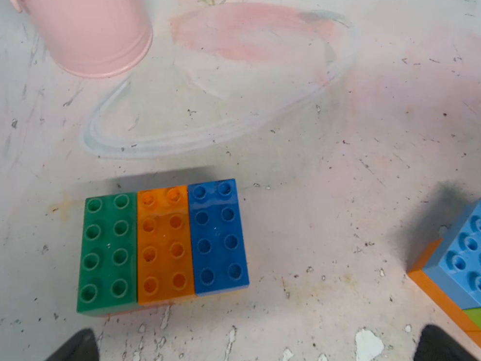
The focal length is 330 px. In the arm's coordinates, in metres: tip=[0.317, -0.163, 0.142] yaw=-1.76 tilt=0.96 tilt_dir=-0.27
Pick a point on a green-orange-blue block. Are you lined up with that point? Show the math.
Green-orange-blue block: at (162, 248)
Where the gripper would land if it went straight down: (236, 331)
Offset right in the image ≈ -0.047 m
Offset up in the image ≈ 0.042 m
Image right, in the arm's axes = (cos(yaw), sin(yaw)) = (cos(-1.76), sin(-1.76)) = (-0.188, -0.982)
Image up, in the arm's axes = (-sin(yaw), cos(yaw)) = (0.982, -0.188)
Move = offset right × image right + offset up × image up = -0.047 × (-0.188, -0.982) + 0.042 × (0.982, -0.188) = (0.050, 0.038) m
Target = tip + move = (0.317, -0.163) + (0.050, 0.038) = (0.367, -0.125) m
Length of the move = √(0.050² + 0.038²) = 0.063 m
Lined up (within 0.02 m)? 0.063 ≥ 0.02, so no
